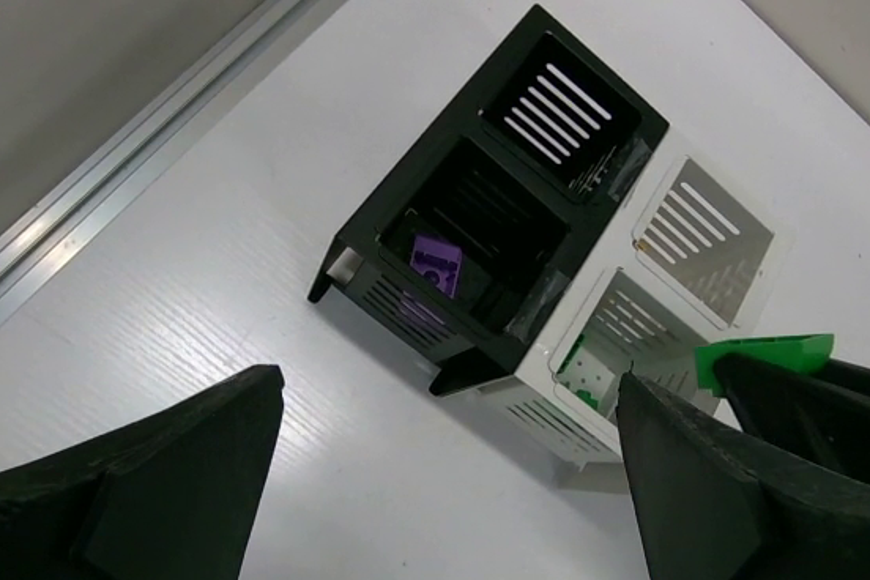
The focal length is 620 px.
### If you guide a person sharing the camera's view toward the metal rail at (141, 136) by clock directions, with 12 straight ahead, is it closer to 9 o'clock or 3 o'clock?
9 o'clock

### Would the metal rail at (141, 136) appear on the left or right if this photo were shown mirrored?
Right

